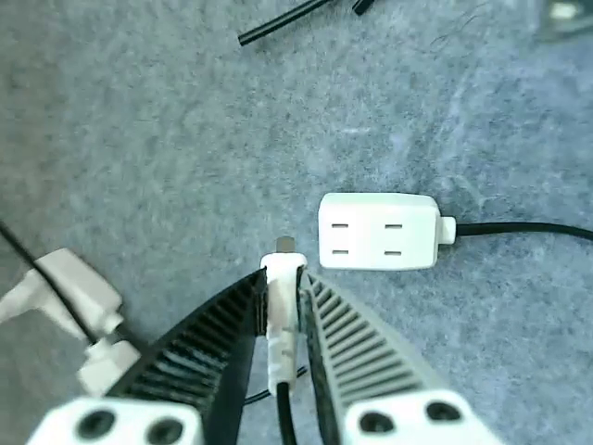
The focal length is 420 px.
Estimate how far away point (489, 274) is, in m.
0.187
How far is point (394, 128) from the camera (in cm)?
18.4
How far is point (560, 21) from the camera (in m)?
0.159
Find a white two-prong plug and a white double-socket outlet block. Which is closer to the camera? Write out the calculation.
White two-prong plug: pixel (281, 317), depth ~ 13.2 cm
White double-socket outlet block: pixel (378, 232), depth ~ 17.4 cm
Compare the depths: 13.2 < 17.4
Closer: white two-prong plug
